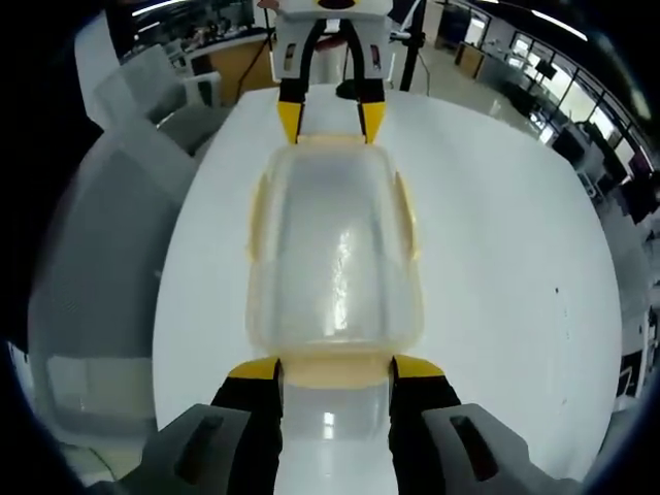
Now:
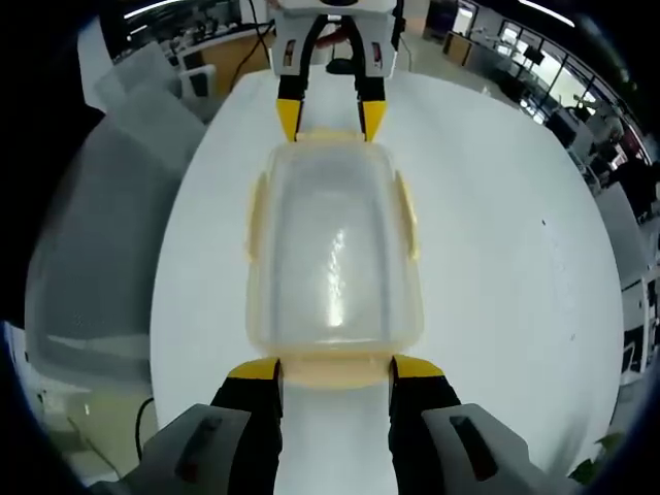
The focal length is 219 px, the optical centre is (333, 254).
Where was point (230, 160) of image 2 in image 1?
[221, 219]
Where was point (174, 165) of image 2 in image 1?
[162, 216]
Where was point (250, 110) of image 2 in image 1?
[246, 146]
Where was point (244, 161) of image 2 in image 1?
[237, 223]
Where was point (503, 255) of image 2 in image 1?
[510, 339]
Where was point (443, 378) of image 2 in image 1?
on the gripper
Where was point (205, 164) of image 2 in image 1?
[195, 219]
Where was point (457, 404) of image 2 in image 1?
on the gripper
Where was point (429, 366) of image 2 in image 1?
on the gripper
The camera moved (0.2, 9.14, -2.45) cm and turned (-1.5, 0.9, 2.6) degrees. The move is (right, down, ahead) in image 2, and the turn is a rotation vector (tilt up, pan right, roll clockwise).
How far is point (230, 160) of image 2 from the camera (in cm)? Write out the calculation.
In image 1: (221, 219)
Lens distortion: too large to triangulate
Estimated depth ≈ 26.9 cm
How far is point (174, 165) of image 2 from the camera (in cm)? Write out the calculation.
In image 1: (162, 216)
Lens distortion: too large to triangulate
Estimated depth ≈ 25.7 cm
